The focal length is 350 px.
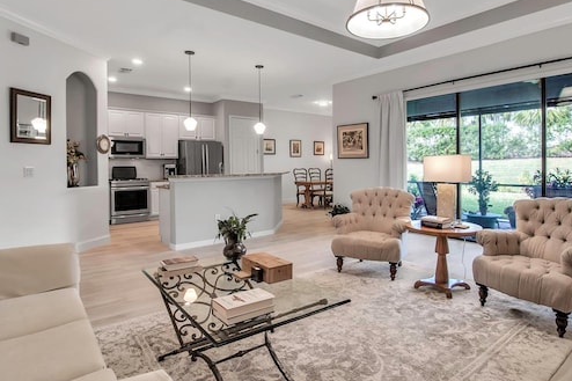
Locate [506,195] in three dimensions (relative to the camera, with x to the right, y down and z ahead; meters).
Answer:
(3.07, 0.06, 4.67)

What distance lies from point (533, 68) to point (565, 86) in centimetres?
42

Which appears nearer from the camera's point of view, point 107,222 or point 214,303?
point 214,303

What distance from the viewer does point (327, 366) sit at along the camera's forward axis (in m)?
2.15

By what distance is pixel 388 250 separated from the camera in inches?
139

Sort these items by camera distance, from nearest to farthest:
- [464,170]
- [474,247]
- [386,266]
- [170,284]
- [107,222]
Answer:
[170,284] → [464,170] → [386,266] → [474,247] → [107,222]

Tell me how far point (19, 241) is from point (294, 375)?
3.85 meters

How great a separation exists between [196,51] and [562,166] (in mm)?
5197

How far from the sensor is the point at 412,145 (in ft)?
19.0

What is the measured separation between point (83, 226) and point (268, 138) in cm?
578

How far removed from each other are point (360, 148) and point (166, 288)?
4.86 metres

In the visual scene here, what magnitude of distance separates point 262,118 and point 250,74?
3.06 metres

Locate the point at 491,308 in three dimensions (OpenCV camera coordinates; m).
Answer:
(1.70, 0.97, 2.83)

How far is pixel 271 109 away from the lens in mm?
10264

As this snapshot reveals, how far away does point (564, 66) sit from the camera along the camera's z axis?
374cm

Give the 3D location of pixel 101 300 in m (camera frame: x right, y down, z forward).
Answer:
(-1.63, 0.97, 3.35)

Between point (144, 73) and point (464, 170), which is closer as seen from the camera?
point (464, 170)

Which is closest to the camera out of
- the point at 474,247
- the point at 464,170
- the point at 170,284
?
the point at 170,284

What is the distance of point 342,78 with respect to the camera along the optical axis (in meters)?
6.69

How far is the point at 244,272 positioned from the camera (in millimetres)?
2438

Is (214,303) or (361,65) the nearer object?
(214,303)

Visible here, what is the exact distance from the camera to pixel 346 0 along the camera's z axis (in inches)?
157

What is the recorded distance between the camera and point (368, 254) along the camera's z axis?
12.0 ft
